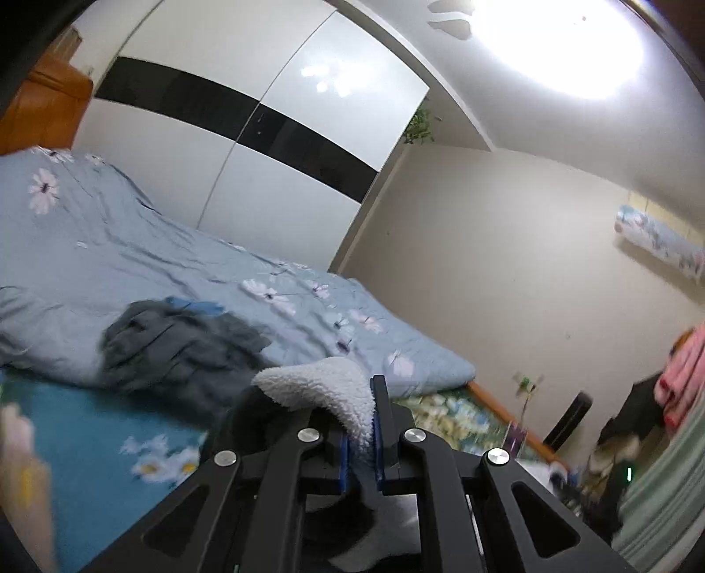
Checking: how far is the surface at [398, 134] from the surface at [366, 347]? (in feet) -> 5.7
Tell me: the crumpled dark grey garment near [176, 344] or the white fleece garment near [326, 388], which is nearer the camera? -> white fleece garment
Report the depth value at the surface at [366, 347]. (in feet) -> 2.8
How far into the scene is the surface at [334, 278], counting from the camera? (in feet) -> 5.2
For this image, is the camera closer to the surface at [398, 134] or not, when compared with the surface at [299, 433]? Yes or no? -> no
